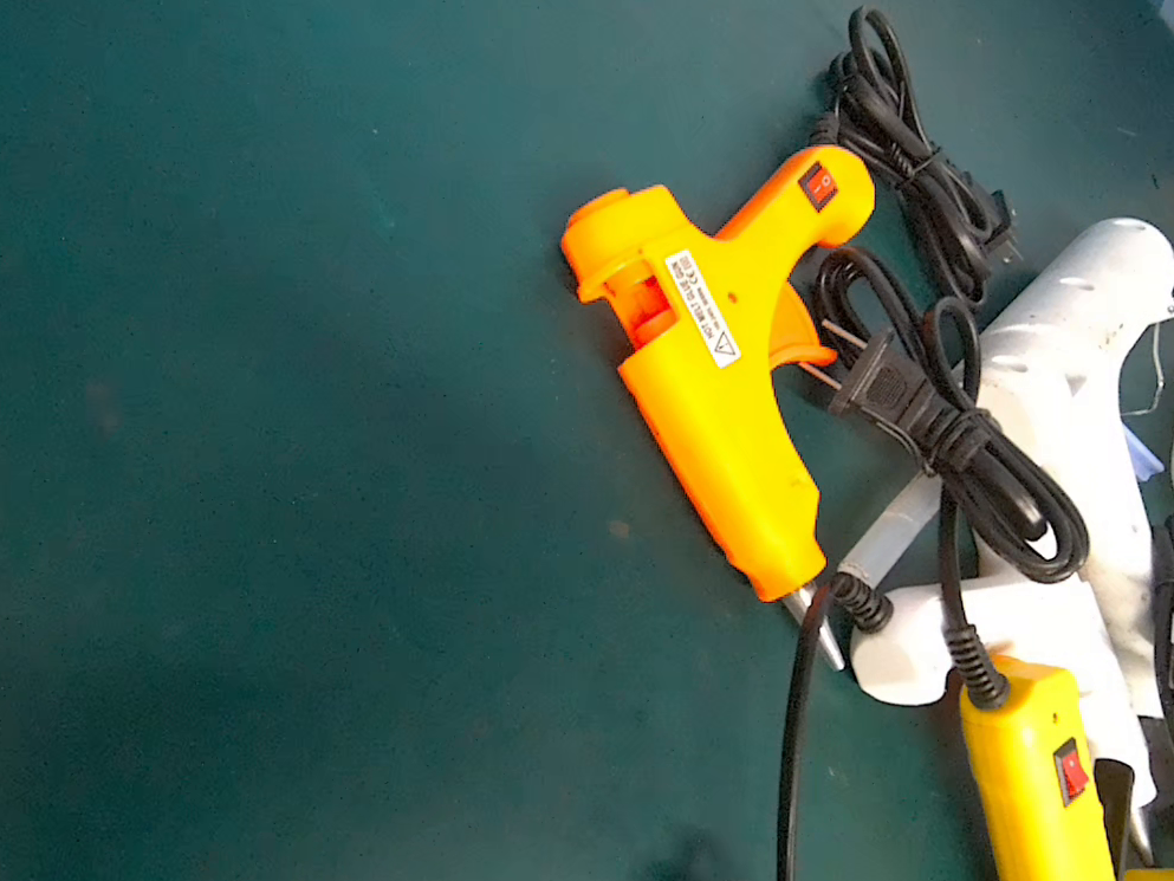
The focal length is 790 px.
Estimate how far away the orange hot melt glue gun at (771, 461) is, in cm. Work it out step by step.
True span ≈ 8.2 cm
Edge pixels: (721, 231), (799, 589)
Apparent span = √((799 - 721)² + (589 - 231)²) = 366 px
Distance from the camera = focal length · true span / apparent span = 790 · 8.2 / 366 = 17.7 cm
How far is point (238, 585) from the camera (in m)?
0.14
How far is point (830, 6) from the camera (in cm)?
27.2
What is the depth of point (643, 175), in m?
0.21
